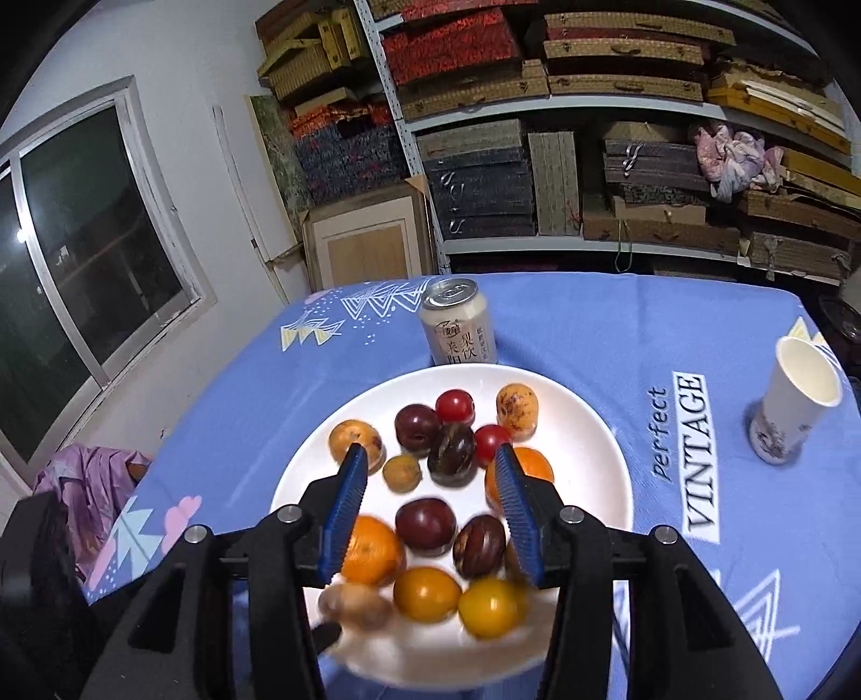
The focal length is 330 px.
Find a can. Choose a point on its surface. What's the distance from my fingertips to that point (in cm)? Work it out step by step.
Where the fingertips would meet: at (435, 458), depth ≈ 12.9 cm
Can: at (458, 328), depth ≈ 28.6 cm
Ahead = object depth - fingertip depth = 28.6 - 12.9 = 15.7 cm
Right of the fingertips ≈ 2.1 cm
Down from the fingertips ≈ -7.0 cm
Distance = √(ahead² + right² + down²) = √(15.7² + 2.1² + (-7.0)²) = 17.3 cm
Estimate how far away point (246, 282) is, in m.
1.237
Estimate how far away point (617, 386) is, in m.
0.267
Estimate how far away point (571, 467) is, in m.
0.215
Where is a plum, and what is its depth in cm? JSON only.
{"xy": [417, 425], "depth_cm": 24.8}
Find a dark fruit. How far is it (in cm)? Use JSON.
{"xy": [450, 454], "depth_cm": 22.0}
